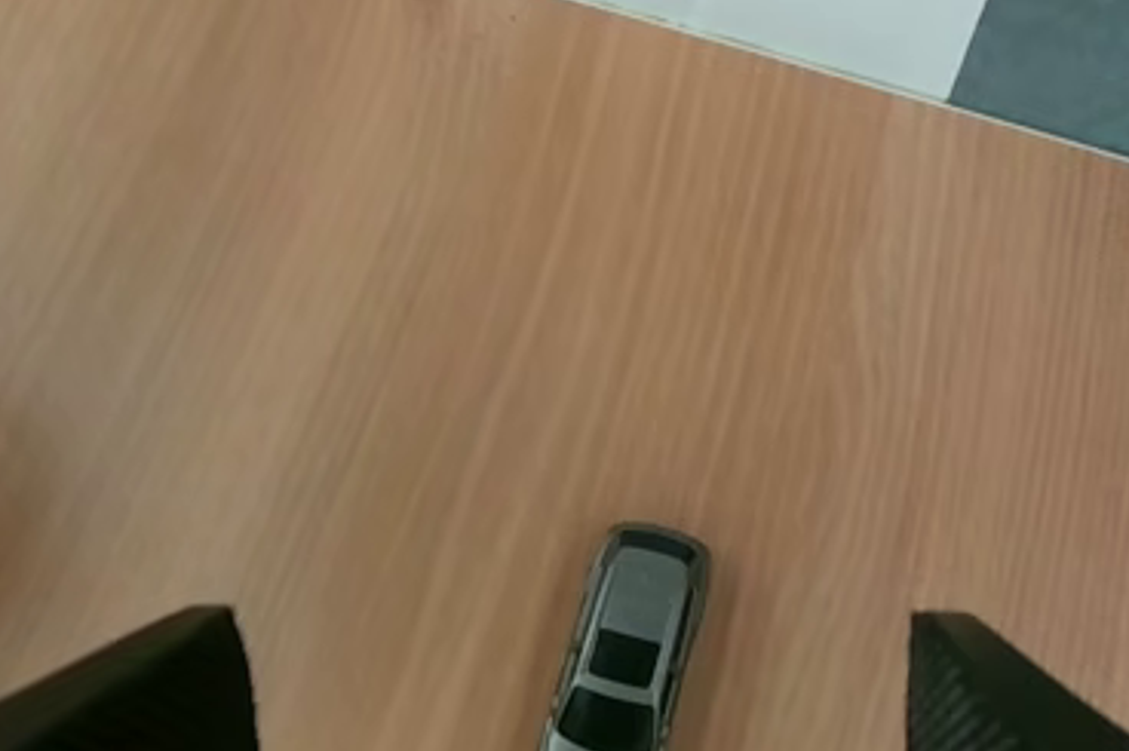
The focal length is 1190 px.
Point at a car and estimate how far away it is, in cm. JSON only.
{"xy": [621, 682], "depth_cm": 24.9}
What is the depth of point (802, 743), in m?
0.27
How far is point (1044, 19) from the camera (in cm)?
31.7
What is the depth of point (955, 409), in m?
0.30
